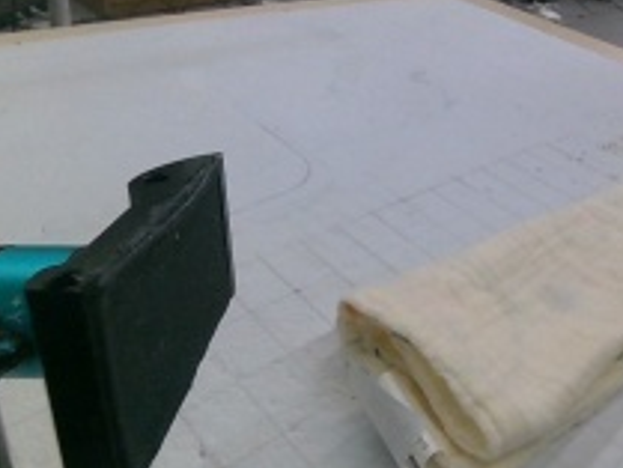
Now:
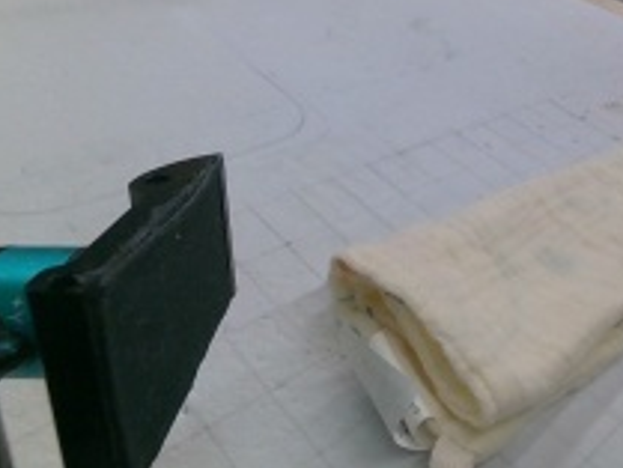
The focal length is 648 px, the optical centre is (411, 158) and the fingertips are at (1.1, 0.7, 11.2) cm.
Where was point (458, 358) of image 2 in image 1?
[463, 393]
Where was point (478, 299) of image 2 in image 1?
[481, 336]
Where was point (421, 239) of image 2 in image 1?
[425, 281]
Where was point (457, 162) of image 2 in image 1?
[458, 207]
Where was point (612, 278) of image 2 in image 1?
[612, 312]
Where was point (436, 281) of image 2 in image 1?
[440, 320]
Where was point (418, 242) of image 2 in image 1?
[422, 284]
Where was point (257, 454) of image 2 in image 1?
out of view
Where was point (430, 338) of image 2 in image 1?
[436, 374]
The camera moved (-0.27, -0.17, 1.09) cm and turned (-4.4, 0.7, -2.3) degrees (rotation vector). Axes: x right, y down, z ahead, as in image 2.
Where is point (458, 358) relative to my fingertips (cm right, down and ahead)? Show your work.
In image 1: (463, 393)
Lens distortion: small
Without the rotation = (463, 393) rotated by (4.4, -0.7, 2.3) degrees = (446, 340)
Shift in y = 340 − 358 = -18 px
Pixels from centre = 340 − 158 = 182 px
Depth = (focal length × move down − pixels from centre × move ahead) ÷ shift = (648 × (-0.17) − 182 × 1.09) ÷ (-18) = (-110.16 − 198.38) ÷ (-18) = -308.54 ÷ (-18) = 17.1 cm
Right of the camera = (x − centre x) × depth ÷ focal length = (458 − 411) × 17.1 ÷ 648 = 1.2 cm
Down from the camera = (y − centre y) × depth ÷ focal length = (358 − 158) × 17.1 ÷ 648 = 5.3 cm
Offset = (right, down, depth) − fingertips = (1.2, 5.3, 17.1) − (1.1, 0.7, 11.2) = (0.1, 4.6, 5.9) cm
If I closed now, would that point be between the fingertips? no
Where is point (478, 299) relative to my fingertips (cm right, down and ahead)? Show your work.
In image 1: (481, 336)
Lens distortion: small
Without the rotation = (481, 336) rotated by (4.4, -0.7, 2.3) degrees = (466, 286)
Shift in y = 286 − 299 = -13 px
Pixels from centre = 286 − 158 = 128 px
Depth = (focal length × move down − pixels from centre × move ahead) ÷ shift = (648 × (-0.17) − 128 × 1.09) ÷ (-13) = (-110.16 − 139.52) ÷ (-13) = -249.68 ÷ (-13) = 19.2 cm
Right of the camera = (x − centre x) × depth ÷ focal length = (478 − 411) × 19.2 ÷ 648 = 2.0 cm
Down from the camera = (y − centre y) × depth ÷ focal length = (299 − 158) × 19.2 ÷ 648 = 4.2 cm
Offset = (right, down, depth) − fingertips = (2.0, 4.2, 19.2) − (1.1, 0.7, 11.2) = (0.9, 3.5, 8.0) cm
If I closed now, would that point be between the fingertips? no
